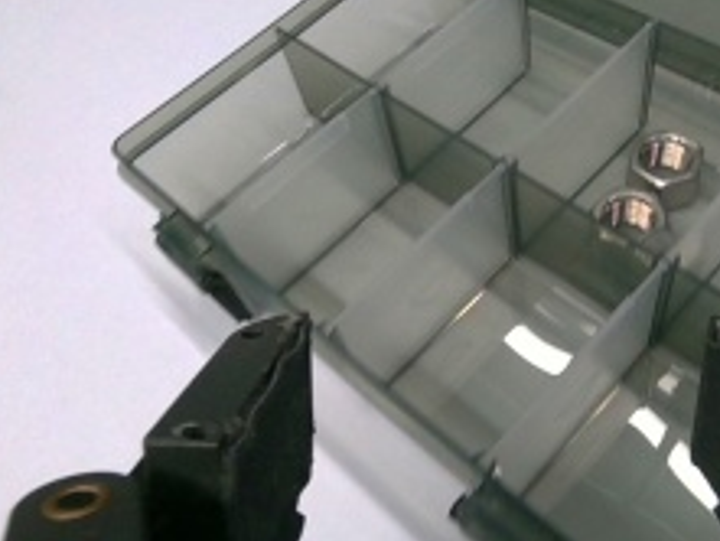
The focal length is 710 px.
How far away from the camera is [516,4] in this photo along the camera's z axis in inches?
9.16

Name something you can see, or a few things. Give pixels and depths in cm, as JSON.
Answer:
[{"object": "nuts", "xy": [646, 180], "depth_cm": 20.6}, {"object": "box", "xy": [431, 275], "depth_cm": 18.7}]

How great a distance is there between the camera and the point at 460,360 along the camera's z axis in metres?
0.199

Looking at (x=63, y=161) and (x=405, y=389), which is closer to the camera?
(x=405, y=389)

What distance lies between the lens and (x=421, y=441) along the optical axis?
0.619 feet

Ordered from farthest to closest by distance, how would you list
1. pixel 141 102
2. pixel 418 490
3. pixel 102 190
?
pixel 141 102 → pixel 102 190 → pixel 418 490

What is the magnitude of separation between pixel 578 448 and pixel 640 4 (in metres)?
0.167

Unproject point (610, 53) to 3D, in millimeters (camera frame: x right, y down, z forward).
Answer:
(86, -74, 239)

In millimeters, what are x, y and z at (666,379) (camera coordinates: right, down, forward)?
(82, 29, 181)

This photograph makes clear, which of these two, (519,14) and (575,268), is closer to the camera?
(575,268)

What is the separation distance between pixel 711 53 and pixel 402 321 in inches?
4.48

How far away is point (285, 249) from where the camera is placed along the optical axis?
0.217 meters

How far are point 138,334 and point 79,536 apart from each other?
0.581ft

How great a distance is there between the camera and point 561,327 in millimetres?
197

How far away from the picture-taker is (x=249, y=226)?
0.662 ft

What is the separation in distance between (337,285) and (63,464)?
0.316 feet

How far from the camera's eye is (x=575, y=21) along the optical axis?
0.744 ft

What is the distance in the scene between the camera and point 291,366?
0.295ft
